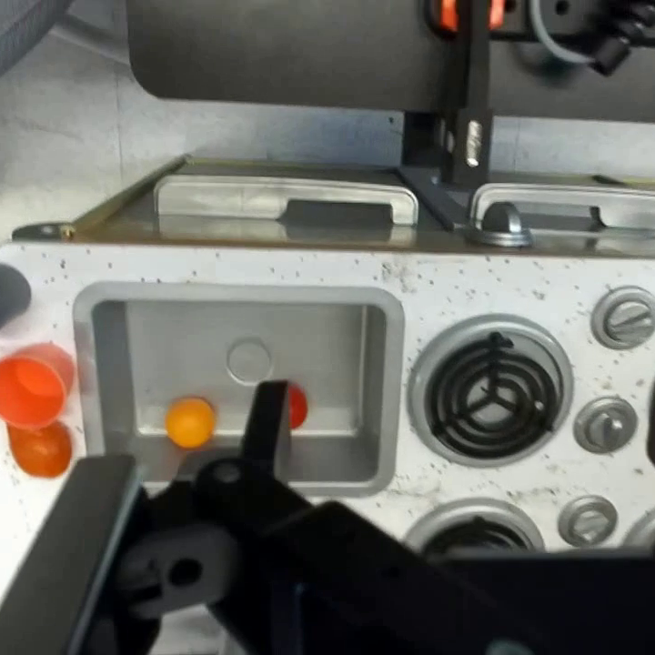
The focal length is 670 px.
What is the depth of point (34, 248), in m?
0.494
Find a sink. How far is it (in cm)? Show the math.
Location: (187, 338)
Edge pixels: (79, 385), (399, 393)
Size in the image = √((399 - 79)² + (393 - 385)²) = 320 px
True size ≈ 25.7 cm
Depth = focal length · true size / size in the image = 670 · 25.7 / 320 = 53.8 cm
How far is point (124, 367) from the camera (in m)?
0.585
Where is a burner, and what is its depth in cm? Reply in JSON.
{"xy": [492, 399], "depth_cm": 53.2}
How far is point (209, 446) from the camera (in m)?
0.612
